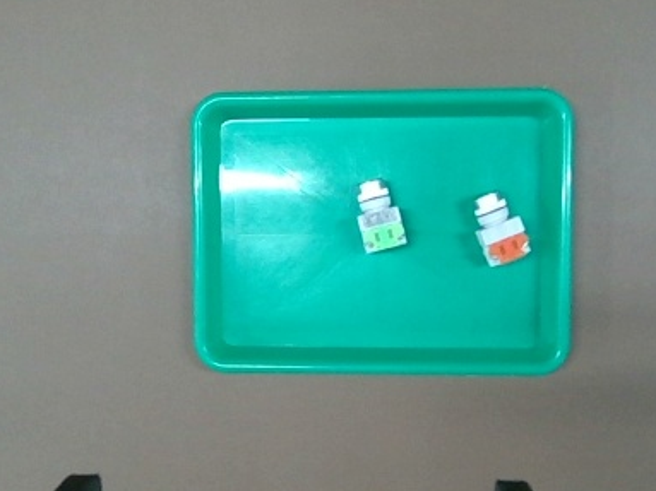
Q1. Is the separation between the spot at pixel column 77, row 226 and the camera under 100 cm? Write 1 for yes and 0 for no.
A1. 1

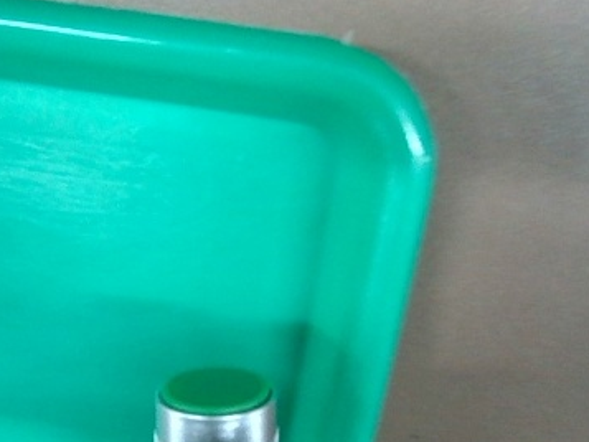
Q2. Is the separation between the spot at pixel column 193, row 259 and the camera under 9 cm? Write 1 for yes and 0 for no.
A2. 0

